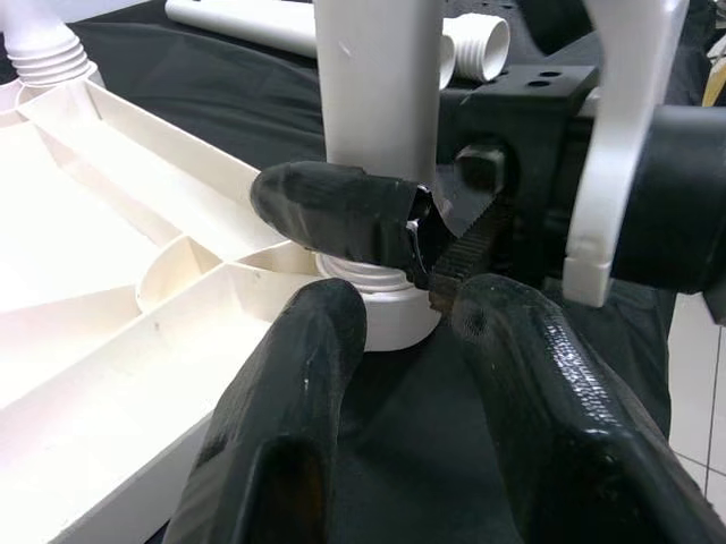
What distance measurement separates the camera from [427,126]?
14.6cm

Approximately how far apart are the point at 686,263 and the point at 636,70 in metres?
0.044

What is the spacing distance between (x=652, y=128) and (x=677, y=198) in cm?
1.7

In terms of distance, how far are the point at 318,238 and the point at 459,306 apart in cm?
6.3

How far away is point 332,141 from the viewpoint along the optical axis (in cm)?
15.0

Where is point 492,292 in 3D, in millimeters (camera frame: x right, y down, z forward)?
(22, 3, 82)

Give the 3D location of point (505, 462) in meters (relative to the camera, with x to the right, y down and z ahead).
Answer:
(0.021, 0.030, 0.072)

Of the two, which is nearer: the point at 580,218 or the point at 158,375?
the point at 580,218

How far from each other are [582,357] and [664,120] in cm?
7.1

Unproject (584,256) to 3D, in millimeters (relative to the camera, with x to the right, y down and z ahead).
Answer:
(50, -4, 107)

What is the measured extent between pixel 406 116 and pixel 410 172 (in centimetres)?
1.8

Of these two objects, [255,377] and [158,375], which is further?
[158,375]

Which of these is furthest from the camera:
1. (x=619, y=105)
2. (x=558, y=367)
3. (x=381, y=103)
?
(x=381, y=103)

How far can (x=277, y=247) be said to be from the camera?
0.184 meters

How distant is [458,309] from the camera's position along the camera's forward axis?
0.093 m

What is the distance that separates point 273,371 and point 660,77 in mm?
97

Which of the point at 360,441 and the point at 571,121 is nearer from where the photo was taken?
the point at 571,121

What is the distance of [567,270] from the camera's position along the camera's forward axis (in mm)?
112

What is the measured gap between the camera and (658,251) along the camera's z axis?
0.346ft

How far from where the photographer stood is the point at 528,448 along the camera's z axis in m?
0.064

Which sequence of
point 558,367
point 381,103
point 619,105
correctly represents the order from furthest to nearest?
1. point 381,103
2. point 619,105
3. point 558,367

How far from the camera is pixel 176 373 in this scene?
17.3 centimetres

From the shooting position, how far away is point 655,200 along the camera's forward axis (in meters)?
0.102
